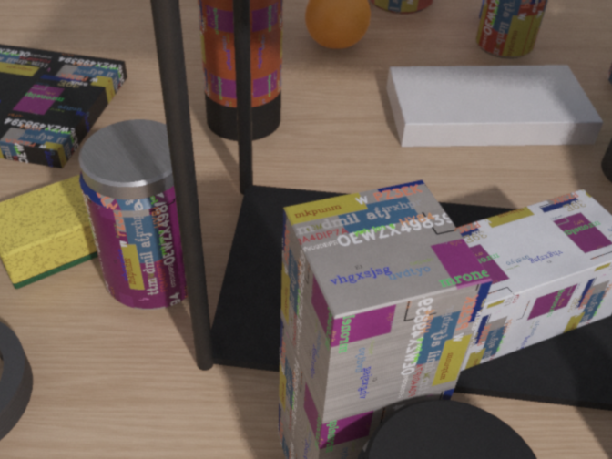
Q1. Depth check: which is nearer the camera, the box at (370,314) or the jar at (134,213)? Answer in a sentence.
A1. Of the box at (370,314) and the jar at (134,213), the camera is closer to the box.

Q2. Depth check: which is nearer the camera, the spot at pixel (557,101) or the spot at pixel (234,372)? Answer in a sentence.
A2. Of the spot at pixel (557,101) and the spot at pixel (234,372), the camera is closer to the spot at pixel (234,372).

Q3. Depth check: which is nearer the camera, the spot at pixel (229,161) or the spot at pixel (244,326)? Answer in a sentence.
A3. Of the spot at pixel (229,161) and the spot at pixel (244,326), the camera is closer to the spot at pixel (244,326).

